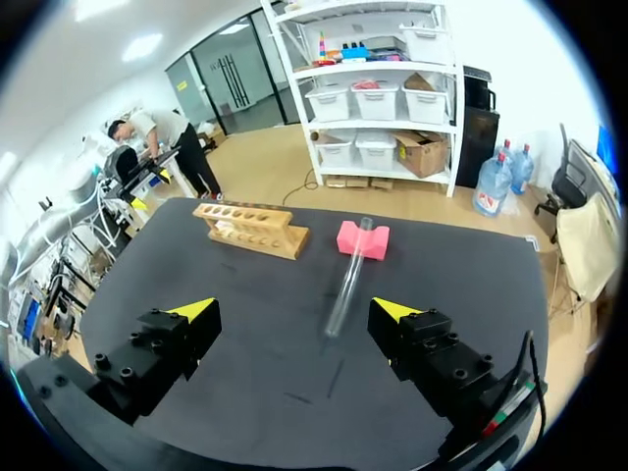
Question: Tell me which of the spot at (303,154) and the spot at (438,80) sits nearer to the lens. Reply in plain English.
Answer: Pretty sure it's the spot at (438,80).

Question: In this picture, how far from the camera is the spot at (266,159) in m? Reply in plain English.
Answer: Its depth is about 2.550 metres.

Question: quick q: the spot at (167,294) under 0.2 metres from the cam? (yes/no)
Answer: no

